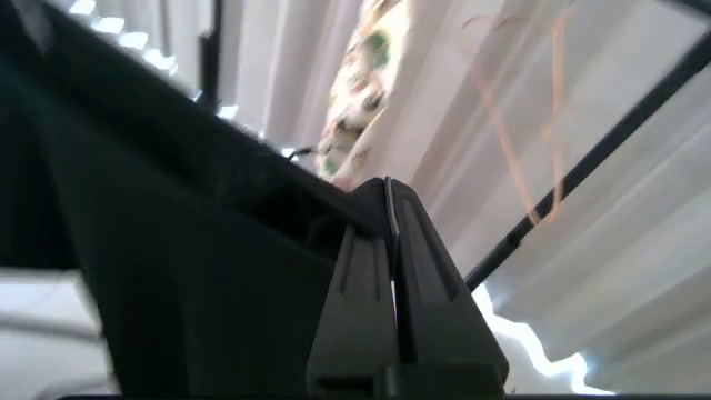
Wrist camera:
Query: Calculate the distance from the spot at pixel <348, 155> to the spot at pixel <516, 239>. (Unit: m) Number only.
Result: 0.317
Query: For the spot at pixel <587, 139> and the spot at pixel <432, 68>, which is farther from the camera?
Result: spot at pixel <432, 68>
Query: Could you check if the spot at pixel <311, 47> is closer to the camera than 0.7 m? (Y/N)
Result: N.
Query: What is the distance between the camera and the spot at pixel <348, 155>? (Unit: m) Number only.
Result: 0.512
